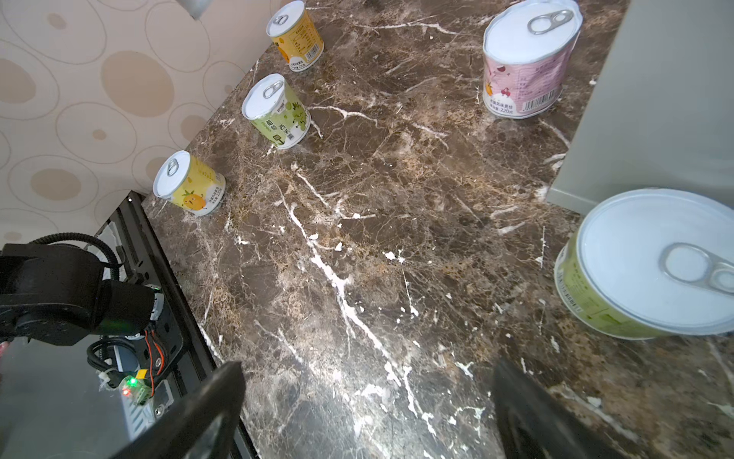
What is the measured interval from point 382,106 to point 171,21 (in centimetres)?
44.8

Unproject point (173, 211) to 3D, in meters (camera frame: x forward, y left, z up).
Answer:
(0.455, 0.343, 0.025)

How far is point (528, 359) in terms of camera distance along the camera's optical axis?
19.2 cm

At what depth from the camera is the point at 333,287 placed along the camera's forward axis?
10.90 inches

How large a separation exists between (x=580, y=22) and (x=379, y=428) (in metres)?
0.350

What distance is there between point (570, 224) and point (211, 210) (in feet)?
1.514

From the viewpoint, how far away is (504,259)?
222 mm

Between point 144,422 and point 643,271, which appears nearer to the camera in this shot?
point 643,271

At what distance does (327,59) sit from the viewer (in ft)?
1.444

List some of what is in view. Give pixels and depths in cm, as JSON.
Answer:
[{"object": "green tin", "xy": [651, 262], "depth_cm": 13.9}]

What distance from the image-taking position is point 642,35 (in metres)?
0.104

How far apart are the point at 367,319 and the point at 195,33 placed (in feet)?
1.990

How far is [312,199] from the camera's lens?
1.100 feet

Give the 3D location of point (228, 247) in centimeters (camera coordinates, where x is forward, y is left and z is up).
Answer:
(36.5, 19.7, -2.8)

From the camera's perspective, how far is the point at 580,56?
0.264 metres

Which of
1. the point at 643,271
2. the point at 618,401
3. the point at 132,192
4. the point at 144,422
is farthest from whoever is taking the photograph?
the point at 132,192

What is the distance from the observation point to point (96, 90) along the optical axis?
0.447m

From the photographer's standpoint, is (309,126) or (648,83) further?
(309,126)
